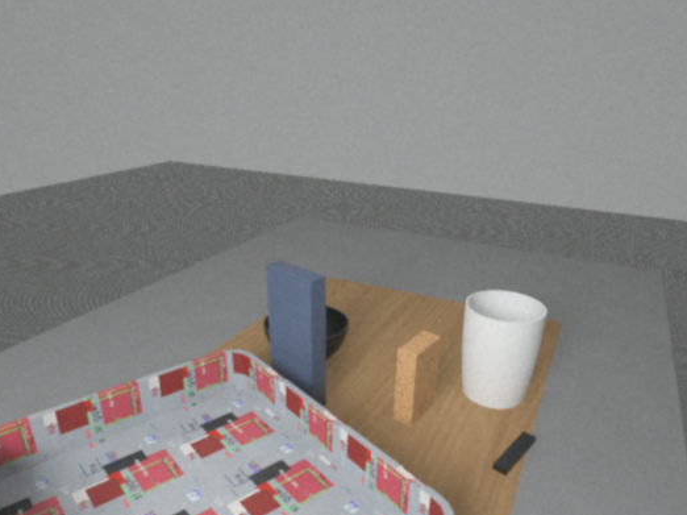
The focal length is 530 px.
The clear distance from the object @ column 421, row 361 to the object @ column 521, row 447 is 8.8cm.
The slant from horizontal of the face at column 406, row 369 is 90 degrees.
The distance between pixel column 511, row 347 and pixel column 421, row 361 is 9.0cm.
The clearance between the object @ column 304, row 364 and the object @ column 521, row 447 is 17.7cm.
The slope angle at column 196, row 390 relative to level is 90 degrees.
